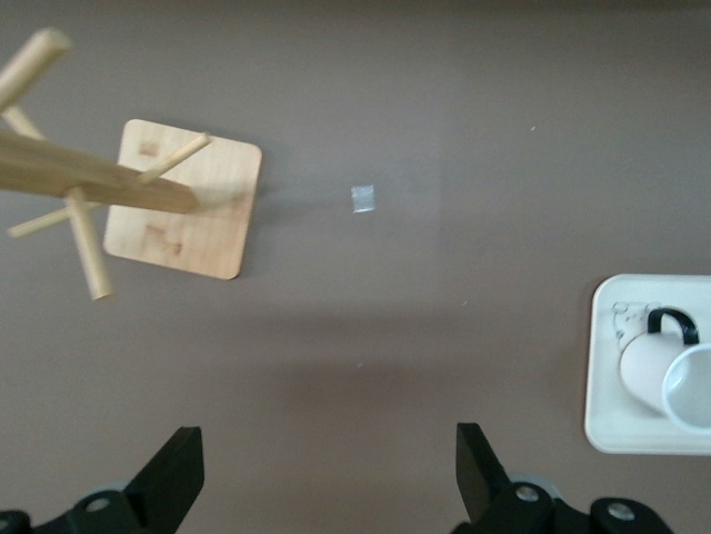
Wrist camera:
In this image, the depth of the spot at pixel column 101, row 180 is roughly 29.3 centimetres.
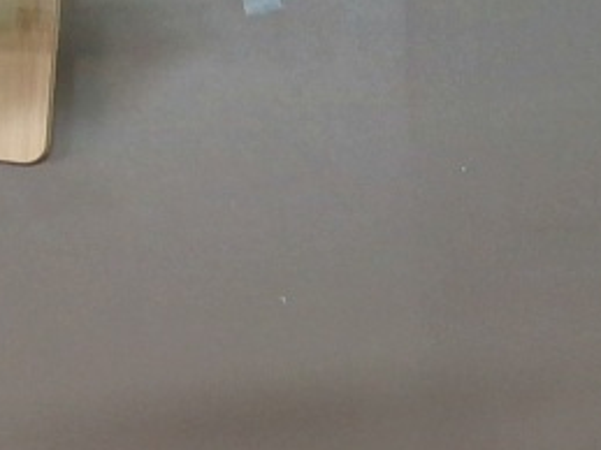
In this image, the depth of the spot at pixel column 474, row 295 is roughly 61.2 centimetres.
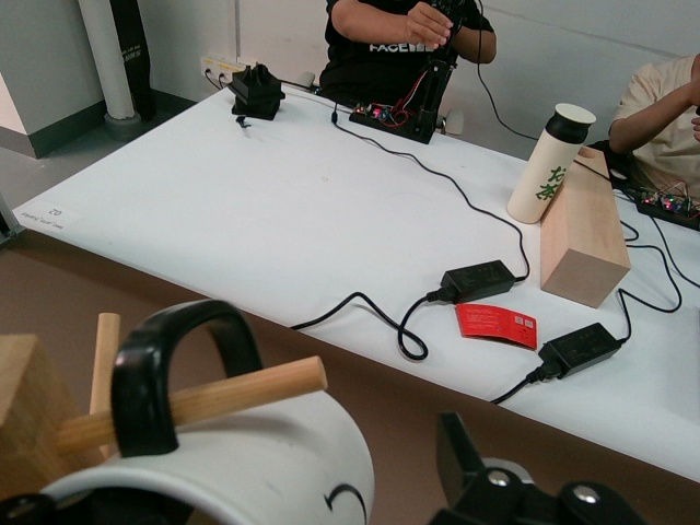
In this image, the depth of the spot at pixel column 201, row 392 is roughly 13.1 centimetres.
